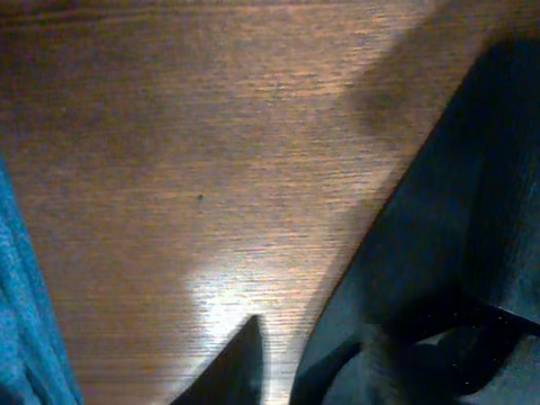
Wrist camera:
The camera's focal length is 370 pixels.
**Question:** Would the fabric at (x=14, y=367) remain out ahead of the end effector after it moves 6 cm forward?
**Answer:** No

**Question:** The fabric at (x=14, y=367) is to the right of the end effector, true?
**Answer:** No

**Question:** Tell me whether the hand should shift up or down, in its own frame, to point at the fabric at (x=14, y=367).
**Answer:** Down

